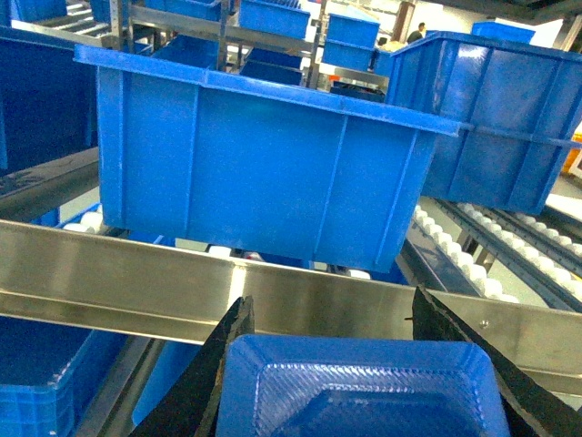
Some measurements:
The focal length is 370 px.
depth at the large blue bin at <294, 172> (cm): 34.7
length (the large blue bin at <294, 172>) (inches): 11.8
